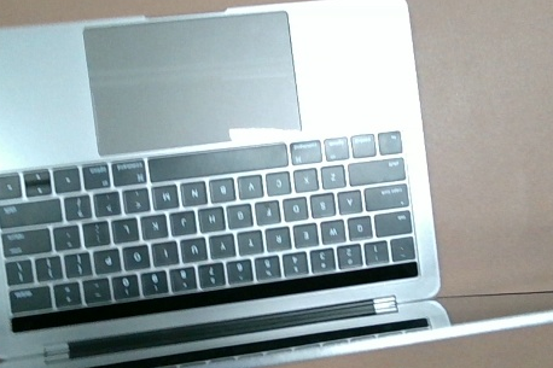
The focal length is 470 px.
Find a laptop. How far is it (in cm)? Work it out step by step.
Position in the image: (196, 184)
Edges: (177, 16), (215, 353)
Span in pixels = √((215 - 177)² + (353 - 16)²) = 339 px
True span ≈ 22.3 cm
Distance from the camera = focal length × true span / span in pixels = 470 × 22.3 / 339 = 30.9 cm
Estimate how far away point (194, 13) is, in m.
0.31
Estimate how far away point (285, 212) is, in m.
0.31
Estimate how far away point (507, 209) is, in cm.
33.4
